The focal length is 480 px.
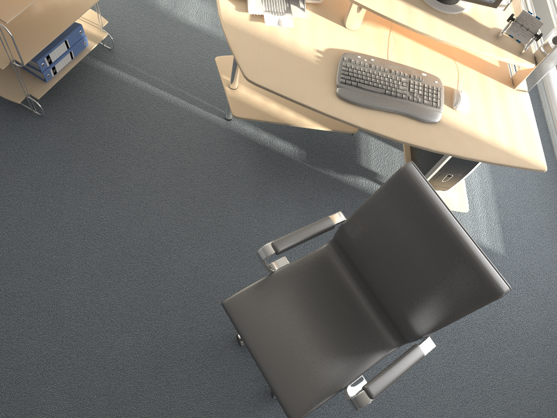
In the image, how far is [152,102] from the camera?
105 inches

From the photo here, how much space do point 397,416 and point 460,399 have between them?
34 cm

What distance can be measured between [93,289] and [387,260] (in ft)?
4.41

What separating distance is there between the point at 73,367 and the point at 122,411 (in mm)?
282

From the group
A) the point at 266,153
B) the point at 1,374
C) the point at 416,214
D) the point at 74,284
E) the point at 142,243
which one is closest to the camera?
the point at 416,214

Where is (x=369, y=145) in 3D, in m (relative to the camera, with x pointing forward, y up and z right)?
(2.83, 0.37, 0.53)

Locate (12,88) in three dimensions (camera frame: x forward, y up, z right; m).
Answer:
(2.40, 0.60, -1.32)

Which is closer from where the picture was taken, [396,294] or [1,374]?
[396,294]

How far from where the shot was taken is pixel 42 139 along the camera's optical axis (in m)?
2.46

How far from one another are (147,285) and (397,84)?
1.44m

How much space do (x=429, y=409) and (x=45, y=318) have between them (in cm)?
178

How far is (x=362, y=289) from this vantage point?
1.88m

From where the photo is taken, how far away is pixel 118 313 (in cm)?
217

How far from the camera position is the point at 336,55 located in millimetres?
2084

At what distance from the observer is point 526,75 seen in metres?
2.12

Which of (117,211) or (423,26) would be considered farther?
(117,211)

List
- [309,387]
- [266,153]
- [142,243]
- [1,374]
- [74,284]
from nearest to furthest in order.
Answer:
[309,387]
[1,374]
[74,284]
[142,243]
[266,153]

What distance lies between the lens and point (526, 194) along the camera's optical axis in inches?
114

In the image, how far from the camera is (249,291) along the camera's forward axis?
69.4 inches

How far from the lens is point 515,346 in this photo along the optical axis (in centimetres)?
246

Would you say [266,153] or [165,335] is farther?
[266,153]

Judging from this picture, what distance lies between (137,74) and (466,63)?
5.73ft

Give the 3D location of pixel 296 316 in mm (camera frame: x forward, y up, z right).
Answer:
(1762, -392, 65)
